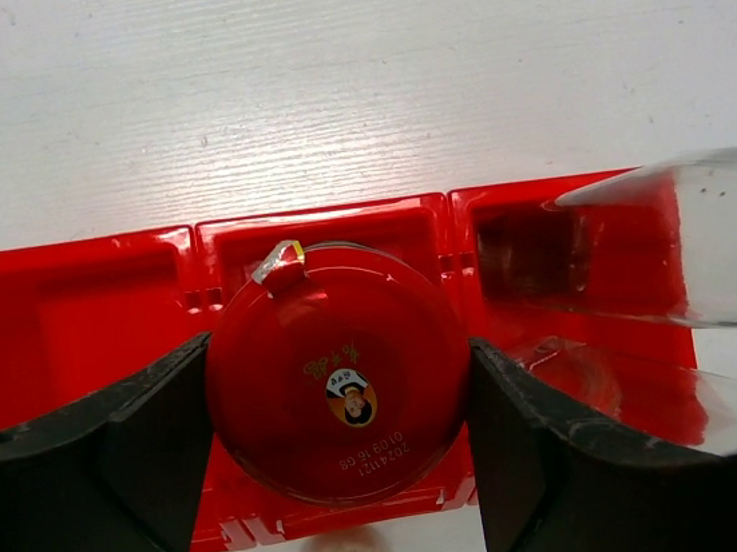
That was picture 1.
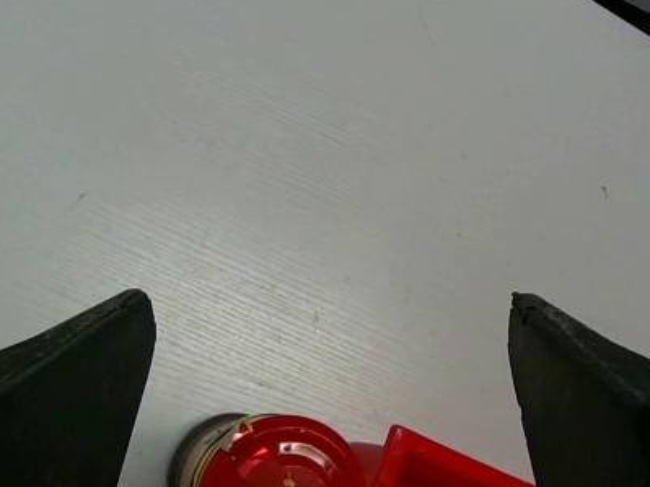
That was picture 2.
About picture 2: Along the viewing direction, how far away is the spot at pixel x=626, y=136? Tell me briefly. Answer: Roughly 51.4 cm from the viewpoint.
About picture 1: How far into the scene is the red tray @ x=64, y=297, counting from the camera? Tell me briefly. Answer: Around 30.0 cm.
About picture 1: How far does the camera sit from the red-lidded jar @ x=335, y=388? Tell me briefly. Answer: Approximately 12.4 cm.
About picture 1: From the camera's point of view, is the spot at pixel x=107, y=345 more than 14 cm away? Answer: yep
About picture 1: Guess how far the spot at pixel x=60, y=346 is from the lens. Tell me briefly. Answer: Roughly 30.0 cm from the viewpoint.
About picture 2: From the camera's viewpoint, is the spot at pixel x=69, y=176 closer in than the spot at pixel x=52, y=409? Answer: nope
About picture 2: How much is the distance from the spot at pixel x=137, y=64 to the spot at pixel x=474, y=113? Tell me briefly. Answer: Around 23.9 cm, point to point.
